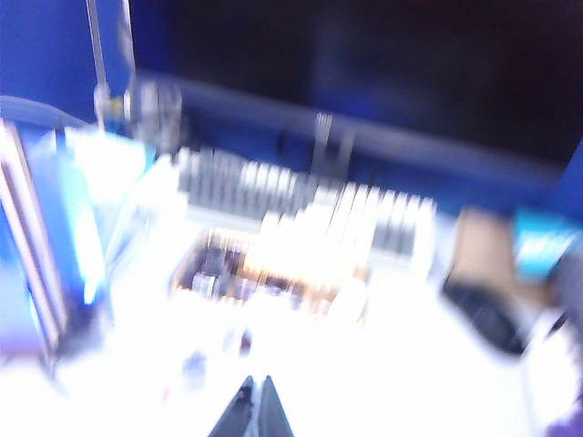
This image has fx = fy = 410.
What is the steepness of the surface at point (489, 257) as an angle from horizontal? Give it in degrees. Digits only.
1

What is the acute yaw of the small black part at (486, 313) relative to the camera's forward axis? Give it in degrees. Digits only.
27

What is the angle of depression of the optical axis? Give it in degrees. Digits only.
33

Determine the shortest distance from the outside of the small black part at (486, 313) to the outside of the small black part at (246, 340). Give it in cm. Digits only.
26.1

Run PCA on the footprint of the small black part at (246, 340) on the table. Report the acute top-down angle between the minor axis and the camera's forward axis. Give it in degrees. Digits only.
84

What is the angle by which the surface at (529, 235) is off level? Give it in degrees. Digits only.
7

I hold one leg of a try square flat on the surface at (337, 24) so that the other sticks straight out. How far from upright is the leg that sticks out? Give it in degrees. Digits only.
90

